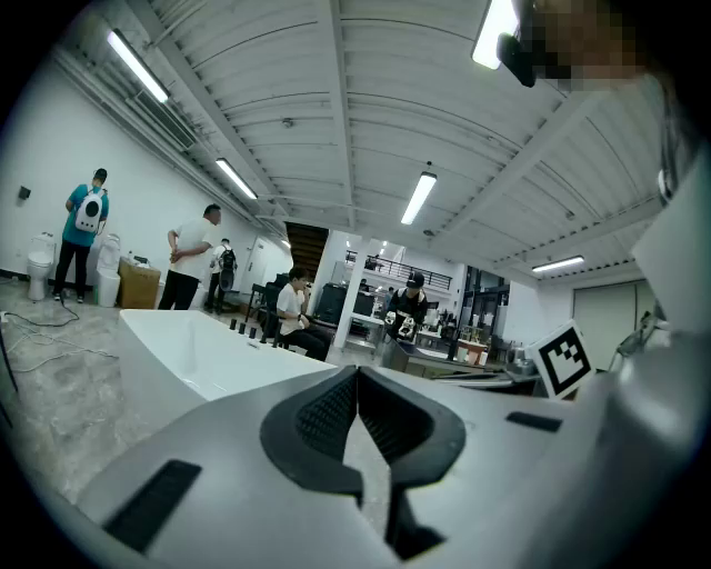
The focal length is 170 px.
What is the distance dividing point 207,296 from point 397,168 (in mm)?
4707

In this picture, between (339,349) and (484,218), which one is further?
(339,349)

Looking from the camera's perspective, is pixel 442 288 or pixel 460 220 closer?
pixel 460 220

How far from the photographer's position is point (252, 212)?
4272mm

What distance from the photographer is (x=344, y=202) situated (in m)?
3.239

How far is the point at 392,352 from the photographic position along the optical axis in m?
1.664

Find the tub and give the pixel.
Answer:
[190, 350]

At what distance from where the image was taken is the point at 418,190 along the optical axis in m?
1.919

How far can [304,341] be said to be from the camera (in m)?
1.805

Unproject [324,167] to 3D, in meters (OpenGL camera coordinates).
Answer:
(-0.461, 1.871, -2.332)

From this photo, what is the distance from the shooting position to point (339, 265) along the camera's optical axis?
17.068ft

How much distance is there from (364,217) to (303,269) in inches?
96.83

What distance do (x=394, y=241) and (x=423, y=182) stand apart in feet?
7.117

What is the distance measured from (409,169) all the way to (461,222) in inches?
50.28

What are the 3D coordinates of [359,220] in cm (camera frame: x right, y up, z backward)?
(13.0, 154.8, -389.1)

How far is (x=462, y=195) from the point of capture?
209.1 centimetres

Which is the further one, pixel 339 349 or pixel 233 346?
pixel 339 349

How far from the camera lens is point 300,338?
5.965 feet
